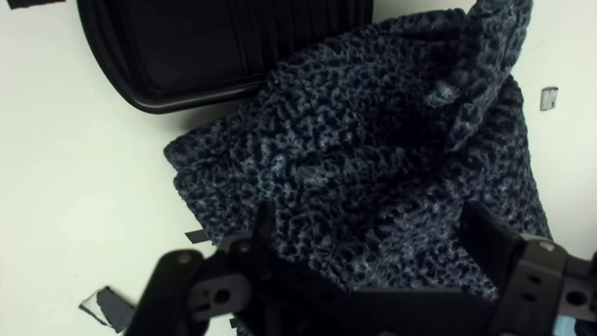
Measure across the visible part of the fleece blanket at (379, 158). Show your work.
Real size ≈ 31.0 cm
Edges: (176, 175), (528, 146)
Size in the image = √((528 − 176)² + (175 − 146)²) = 353 px
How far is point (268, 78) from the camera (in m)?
0.294
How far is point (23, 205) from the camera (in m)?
0.394
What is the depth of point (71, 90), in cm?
34.9
